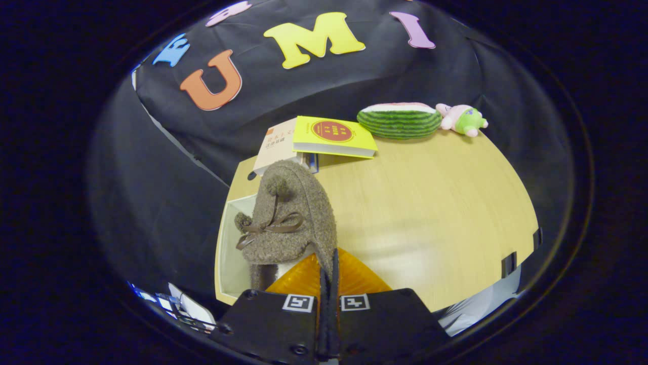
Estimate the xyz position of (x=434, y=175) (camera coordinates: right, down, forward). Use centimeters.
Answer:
(31.0, -3.1, 40.4)

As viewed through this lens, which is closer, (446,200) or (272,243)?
(272,243)

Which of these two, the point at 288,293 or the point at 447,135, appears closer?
the point at 288,293

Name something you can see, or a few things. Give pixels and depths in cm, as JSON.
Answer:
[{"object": "wooden table", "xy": [430, 218], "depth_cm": 33.7}, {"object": "watermelon-slice plush", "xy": [400, 120], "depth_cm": 42.8}, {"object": "brown fuzzy shoe", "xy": [293, 218], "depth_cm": 13.3}, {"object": "storage box", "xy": [231, 253], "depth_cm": 29.7}]

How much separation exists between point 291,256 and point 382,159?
46.3 centimetres

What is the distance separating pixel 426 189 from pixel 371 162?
199mm

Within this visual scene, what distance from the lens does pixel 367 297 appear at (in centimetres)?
6.3

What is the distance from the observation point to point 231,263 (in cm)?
28.2

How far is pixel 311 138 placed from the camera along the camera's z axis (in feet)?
1.478

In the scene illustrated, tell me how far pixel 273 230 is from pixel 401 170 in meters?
0.427

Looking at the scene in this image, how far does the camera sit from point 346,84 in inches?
21.87

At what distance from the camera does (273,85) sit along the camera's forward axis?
53.2 centimetres

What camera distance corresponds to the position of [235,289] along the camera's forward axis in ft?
0.818

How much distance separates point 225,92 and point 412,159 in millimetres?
835

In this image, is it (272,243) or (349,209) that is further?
(349,209)

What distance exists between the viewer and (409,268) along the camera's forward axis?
0.916ft

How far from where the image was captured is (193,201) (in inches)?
28.95

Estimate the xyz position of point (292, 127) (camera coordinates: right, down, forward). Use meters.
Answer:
(-0.134, -0.243, 0.565)
